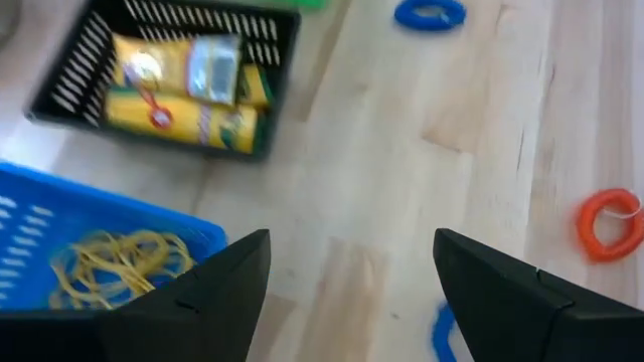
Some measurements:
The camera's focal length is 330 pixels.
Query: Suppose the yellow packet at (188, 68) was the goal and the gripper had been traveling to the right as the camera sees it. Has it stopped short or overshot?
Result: overshot
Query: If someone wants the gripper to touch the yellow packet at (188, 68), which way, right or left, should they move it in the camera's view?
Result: left
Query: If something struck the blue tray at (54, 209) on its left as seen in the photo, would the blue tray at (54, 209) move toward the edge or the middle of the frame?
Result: the middle
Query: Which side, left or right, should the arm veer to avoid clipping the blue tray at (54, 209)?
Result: right
